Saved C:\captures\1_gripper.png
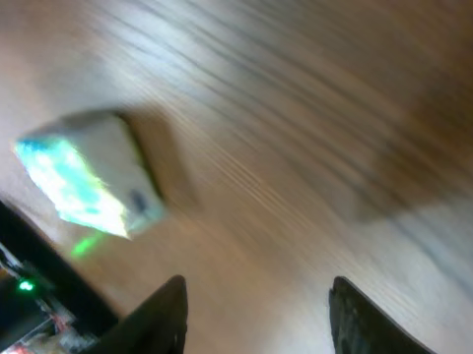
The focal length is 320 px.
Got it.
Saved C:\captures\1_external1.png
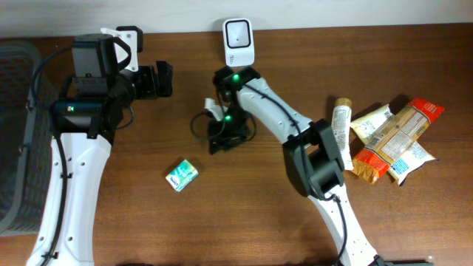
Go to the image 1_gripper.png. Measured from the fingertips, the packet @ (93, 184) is 9.3cm away.
